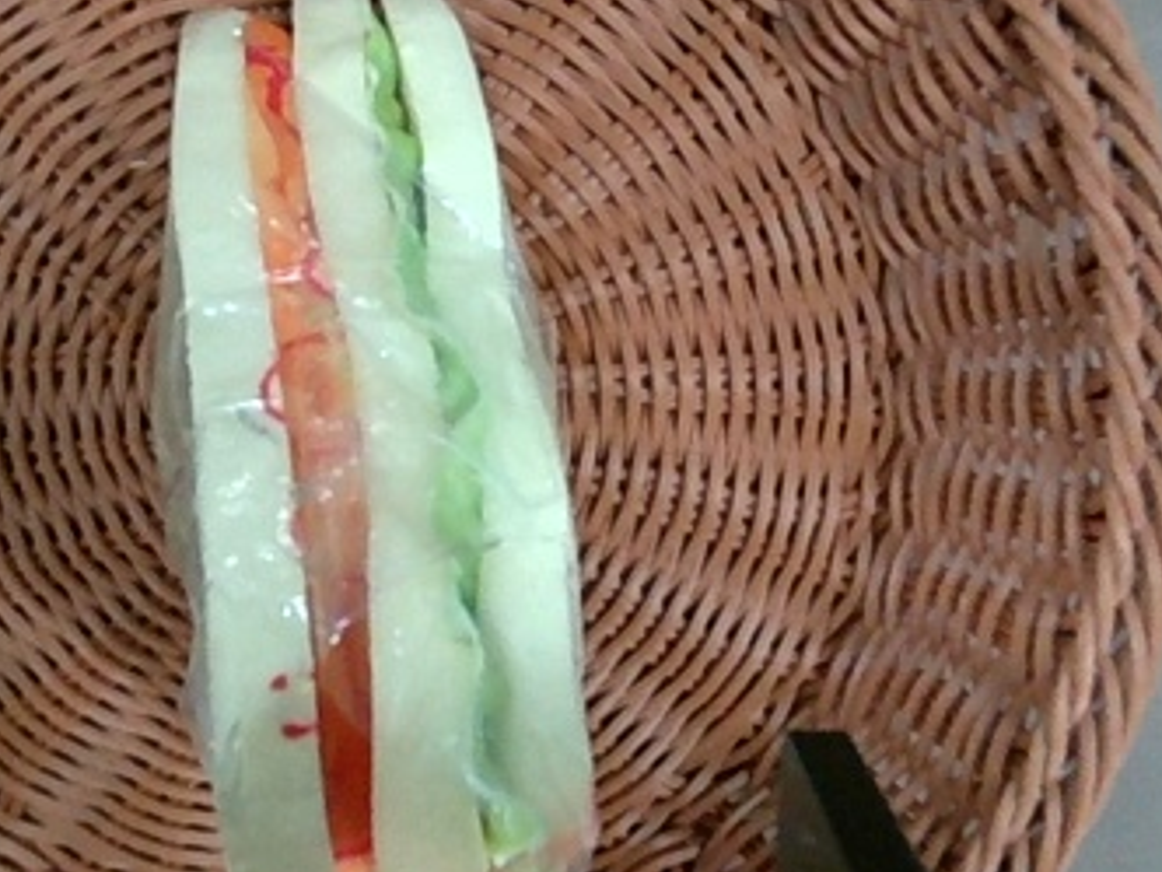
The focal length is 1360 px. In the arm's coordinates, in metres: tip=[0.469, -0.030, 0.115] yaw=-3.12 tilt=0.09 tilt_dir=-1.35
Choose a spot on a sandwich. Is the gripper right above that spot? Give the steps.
Sandwich: at (372, 516)
Spot straight below the gripper: (392, 758)
Offset right in the picture ≈ -0.003 m
Offset up in the picture ≈ 0.028 m
Picture right, in the arm's axes = (cos(yaw), sin(yaw)) = (cos(-3.12), sin(-3.12)) = (-1.000, -0.022)
Picture up, in the arm's axes = (-sin(yaw), cos(yaw)) = (0.022, -1.000)
Move = offset right × picture right + offset up × picture up = -0.003 × (-1.000, -0.022) + 0.028 × (0.022, -1.000) = (0.004, -0.028) m
Goal = tip + move = (0.469, -0.030) + (0.004, -0.028) = (0.473, -0.058) m
Distance to move = √(0.004² + (-0.028)²) = 0.028 m
Lined up (within 0.02 m)? 0.028 ≥ 0.02, so no
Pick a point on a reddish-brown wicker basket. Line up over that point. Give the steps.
Reddish-brown wicker basket: at (904, 166)
Spot straight below the gripper: (392, 758)
Offset right in the picture ≈ 0.086 m
Offset up in the picture ≈ 0.073 m
Picture right, in the arm's axes = (cos(yaw), sin(yaw)) = (cos(-3.12), sin(-3.12)) = (-1.000, -0.022)
Picture up, in the arm's axes = (-sin(yaw), cos(yaw)) = (0.022, -1.000)
Move = offset right × picture right + offset up × picture up = 0.086 × (-1.000, -0.022) + 0.073 × (0.022, -1.000) = (-0.084, -0.075) m
Goal = tip + move = (0.469, -0.030) + (-0.084, -0.075) = (0.385, -0.105) m
Distance to move = √((-0.084)² + (-0.075)²) = 0.113 m
Lined up to begin with (within 0.02 m)? 0.113 ≥ 0.02, so no
